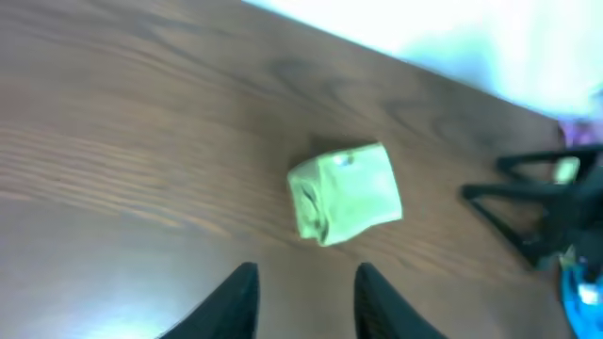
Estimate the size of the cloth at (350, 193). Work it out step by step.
True span ≈ 14.7 cm
Endpoints: (295, 208), (395, 181)
Apparent span = √((395 − 295)² + (208 − 181)²) = 104 px
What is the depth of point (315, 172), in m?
0.394
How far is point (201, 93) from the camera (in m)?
0.404
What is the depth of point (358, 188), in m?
0.405
